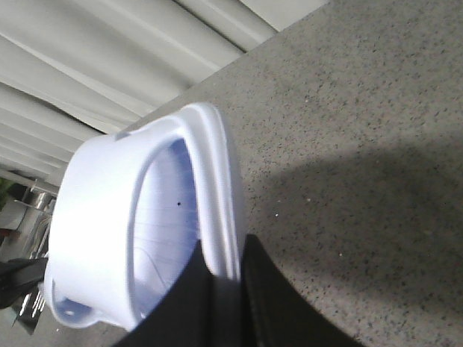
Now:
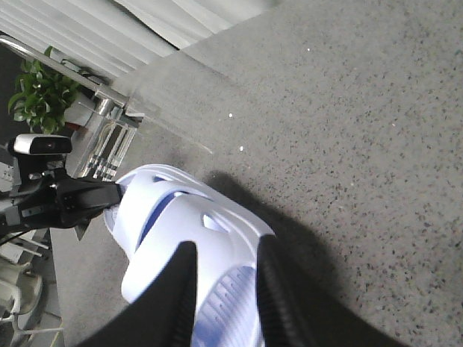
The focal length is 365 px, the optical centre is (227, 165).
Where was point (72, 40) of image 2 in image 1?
[0, 145]
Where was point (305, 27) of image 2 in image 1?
[212, 98]
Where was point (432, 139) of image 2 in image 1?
[301, 149]
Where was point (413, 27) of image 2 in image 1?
[280, 85]
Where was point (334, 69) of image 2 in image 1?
[237, 122]
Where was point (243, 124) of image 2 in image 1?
hidden
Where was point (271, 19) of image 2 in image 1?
[186, 97]
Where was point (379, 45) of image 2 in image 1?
[262, 101]
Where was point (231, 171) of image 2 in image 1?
hidden
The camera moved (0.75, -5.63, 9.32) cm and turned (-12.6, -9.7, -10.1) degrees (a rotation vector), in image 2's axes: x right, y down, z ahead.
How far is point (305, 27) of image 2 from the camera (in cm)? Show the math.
Same point in image 1: (212, 98)
Lens distortion: small
With the camera's turn undone = (212, 98) rotated by (12.6, 9.7, 10.1) degrees = (296, 13)
Parallax in y = 13 - 27 = -14 px
Pixels from centre = 13 - 165 = -152 px
Depth = (focal length * move down - pixels from centre * move ahead) / parallax = (365 * (-5.63) - (-152) * 9.32) / (-14) = (-2054.95 - (-1416.64)) / (-14) = -638.31 / (-14) = 45.6 cm
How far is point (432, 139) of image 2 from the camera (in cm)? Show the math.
Same point in image 1: (301, 149)
Lens distortion: small
With the camera's turn undone = (301, 149) rotated by (12.6, 9.7, 10.1) degrees = (381, 84)
Parallax in y = 84 - 139 = -55 px
Pixels from centre = 84 - 165 = -81 px
Depth = (focal length * move down - pixels from centre * move ahead) / parallax = (365 * (-5.63) - (-81) * 9.32) / (-55) = (-2054.95 - (-754.92)) / (-55) = -1300.03 / (-55) = 23.6 cm
